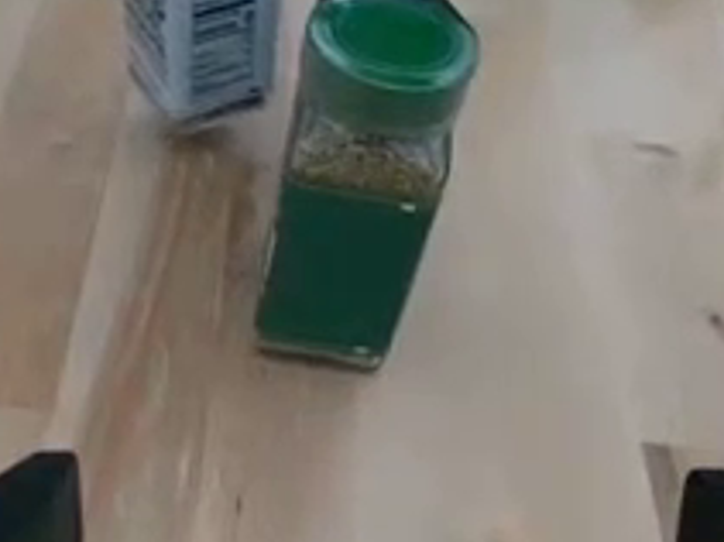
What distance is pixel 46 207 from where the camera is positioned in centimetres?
37.1

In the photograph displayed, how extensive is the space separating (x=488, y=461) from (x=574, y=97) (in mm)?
205

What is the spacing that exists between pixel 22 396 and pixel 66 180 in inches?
3.79

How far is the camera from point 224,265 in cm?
36.9

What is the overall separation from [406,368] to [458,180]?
0.10m

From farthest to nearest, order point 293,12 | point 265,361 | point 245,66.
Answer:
point 293,12 → point 245,66 → point 265,361

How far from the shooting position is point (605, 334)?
0.38 m

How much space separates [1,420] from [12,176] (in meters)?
0.10

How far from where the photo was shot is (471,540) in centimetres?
31.2

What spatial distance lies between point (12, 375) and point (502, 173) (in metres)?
0.21

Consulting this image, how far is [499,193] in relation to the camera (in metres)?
0.43

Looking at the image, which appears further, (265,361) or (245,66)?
(245,66)

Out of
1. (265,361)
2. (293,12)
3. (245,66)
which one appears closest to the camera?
(265,361)

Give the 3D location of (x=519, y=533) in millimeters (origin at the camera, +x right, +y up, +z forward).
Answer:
(44, -75, 318)

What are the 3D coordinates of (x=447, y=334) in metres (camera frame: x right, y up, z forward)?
(0.027, -0.021, 0.368)

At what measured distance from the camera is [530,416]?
35.0 centimetres

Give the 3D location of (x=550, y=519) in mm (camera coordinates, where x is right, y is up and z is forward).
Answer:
(54, -72, 324)

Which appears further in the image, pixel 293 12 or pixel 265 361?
pixel 293 12

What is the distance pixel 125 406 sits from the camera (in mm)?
319

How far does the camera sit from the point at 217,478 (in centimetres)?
30.9

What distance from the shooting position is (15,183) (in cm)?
37.7

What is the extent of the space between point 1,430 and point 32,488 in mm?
225
